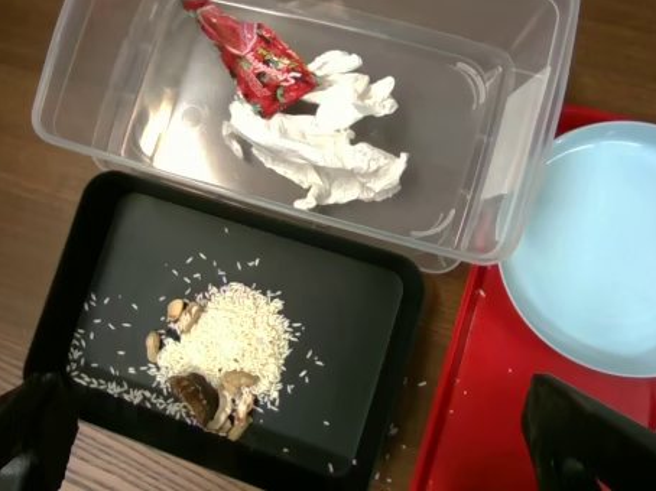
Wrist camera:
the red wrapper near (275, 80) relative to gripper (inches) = left 1, up 1, forward 12
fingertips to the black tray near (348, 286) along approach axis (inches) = 10
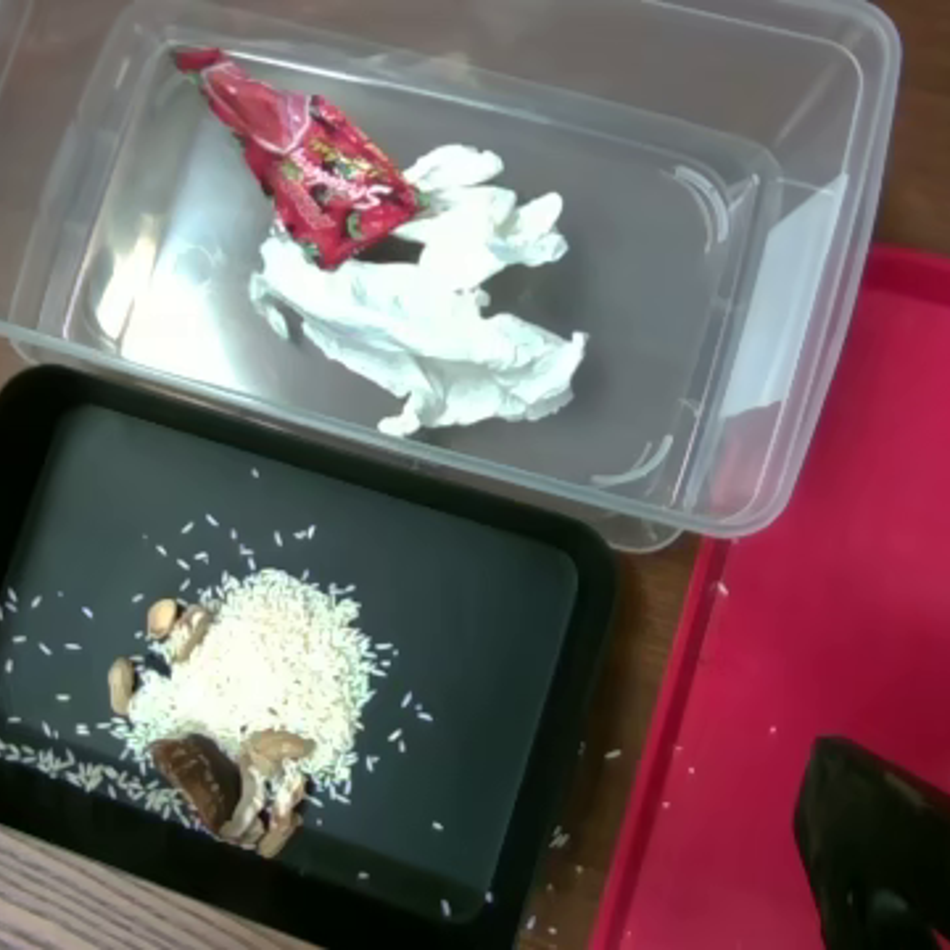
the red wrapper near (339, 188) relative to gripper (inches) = left 1, up 1, forward 12
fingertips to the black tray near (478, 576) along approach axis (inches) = 10
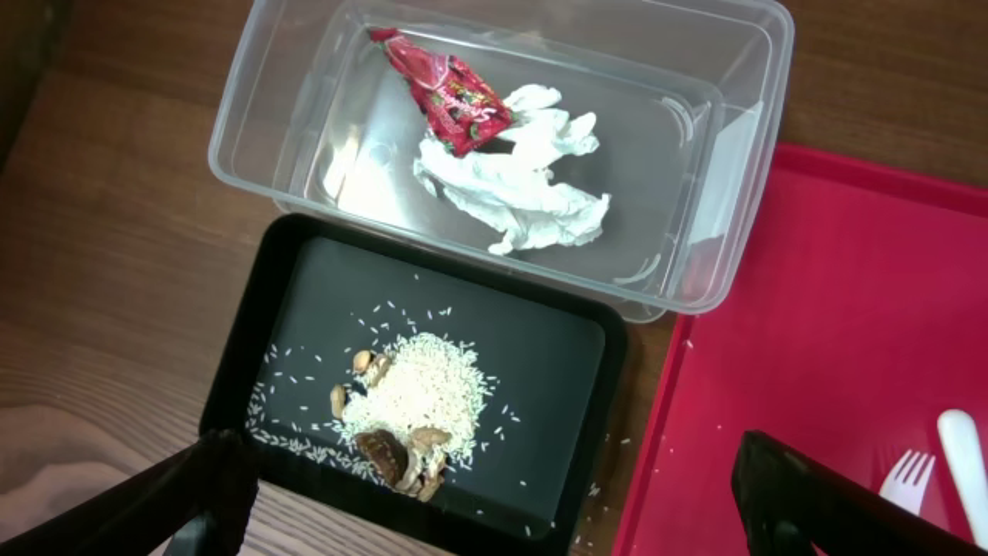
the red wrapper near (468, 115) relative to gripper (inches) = left 1, up 1, forward 12
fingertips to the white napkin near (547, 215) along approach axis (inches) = 10
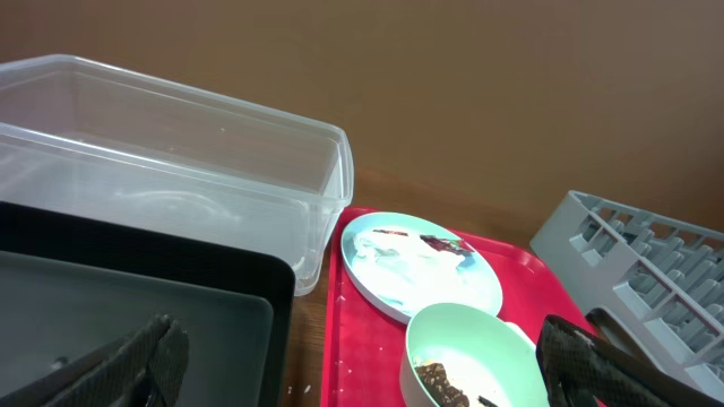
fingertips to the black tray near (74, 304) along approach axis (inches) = 5
